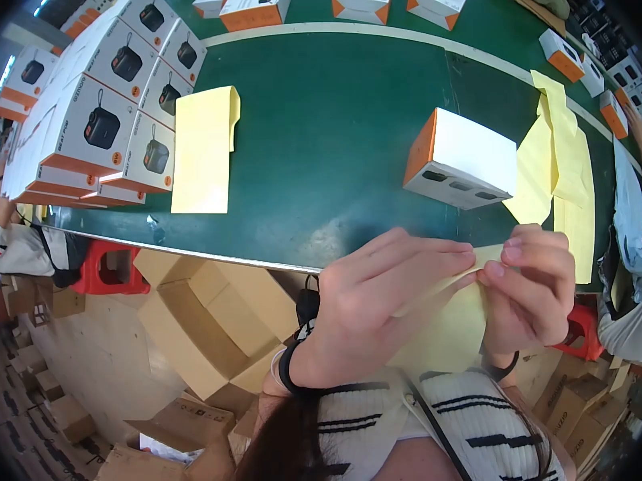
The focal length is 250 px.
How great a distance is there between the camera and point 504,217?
0.287 m

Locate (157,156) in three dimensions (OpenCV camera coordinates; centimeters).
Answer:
(-23.7, -12.4, 28.6)

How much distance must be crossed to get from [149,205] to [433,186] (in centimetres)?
43.7

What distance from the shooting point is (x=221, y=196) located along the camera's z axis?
32.3cm

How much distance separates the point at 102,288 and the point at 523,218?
156.1cm

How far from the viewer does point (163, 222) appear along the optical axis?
0.340 metres

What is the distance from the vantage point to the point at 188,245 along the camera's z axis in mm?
335

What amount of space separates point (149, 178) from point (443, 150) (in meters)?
0.360

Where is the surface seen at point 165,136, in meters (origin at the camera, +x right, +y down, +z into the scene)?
(-0.235, -0.161, 0.297)

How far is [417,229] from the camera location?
0.998 ft

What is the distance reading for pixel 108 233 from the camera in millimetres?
357

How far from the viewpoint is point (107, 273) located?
3.776 ft

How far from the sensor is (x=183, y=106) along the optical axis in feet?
0.998

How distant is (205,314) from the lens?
43.45 inches

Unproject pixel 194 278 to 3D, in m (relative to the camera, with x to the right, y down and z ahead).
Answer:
(-0.636, 0.187, 1.117)
